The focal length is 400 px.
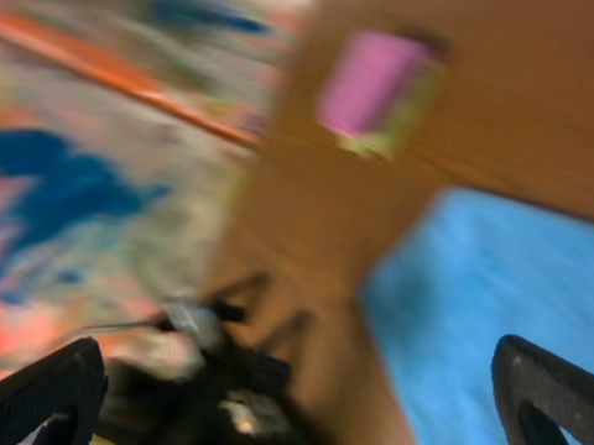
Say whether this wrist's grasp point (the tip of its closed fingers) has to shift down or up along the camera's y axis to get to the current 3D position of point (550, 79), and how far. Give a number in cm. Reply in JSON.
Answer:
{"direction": "up", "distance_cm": 17.8}

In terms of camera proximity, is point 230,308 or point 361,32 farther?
point 361,32

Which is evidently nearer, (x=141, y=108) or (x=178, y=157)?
(x=141, y=108)

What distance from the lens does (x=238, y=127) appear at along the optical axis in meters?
1.215

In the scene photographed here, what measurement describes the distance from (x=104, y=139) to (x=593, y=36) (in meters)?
1.044

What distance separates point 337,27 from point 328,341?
1.957 feet

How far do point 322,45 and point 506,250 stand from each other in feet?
1.960

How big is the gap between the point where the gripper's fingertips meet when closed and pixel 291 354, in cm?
57.1

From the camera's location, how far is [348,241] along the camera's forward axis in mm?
597

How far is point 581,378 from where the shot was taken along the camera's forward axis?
0.074 m

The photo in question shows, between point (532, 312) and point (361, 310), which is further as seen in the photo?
point (361, 310)

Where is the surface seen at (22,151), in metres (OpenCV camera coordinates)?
(-0.679, -0.176, 0.977)

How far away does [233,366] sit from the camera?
0.415 metres

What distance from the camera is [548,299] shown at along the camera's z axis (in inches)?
13.87

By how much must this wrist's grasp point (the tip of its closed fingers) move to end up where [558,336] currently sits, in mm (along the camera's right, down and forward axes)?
(222, 62, 244)

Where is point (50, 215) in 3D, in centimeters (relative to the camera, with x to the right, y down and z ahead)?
(-65.5, -1.8, 105.0)

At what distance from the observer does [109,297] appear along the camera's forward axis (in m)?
1.194

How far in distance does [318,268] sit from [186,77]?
0.749m

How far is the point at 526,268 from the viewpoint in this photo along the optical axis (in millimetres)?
375

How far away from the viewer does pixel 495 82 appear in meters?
0.456

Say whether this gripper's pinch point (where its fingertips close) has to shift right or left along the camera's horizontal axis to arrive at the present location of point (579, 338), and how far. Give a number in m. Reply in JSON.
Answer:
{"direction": "right", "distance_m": 0.231}

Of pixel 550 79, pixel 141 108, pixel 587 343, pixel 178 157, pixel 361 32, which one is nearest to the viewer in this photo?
pixel 587 343

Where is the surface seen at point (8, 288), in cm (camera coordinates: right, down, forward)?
(-77.1, 17.7, 105.4)

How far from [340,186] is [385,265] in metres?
0.174

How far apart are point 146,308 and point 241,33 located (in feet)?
2.872

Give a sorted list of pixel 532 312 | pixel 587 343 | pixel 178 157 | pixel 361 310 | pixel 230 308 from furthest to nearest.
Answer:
pixel 178 157 → pixel 361 310 → pixel 230 308 → pixel 532 312 → pixel 587 343

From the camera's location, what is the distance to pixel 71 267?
43.93 inches
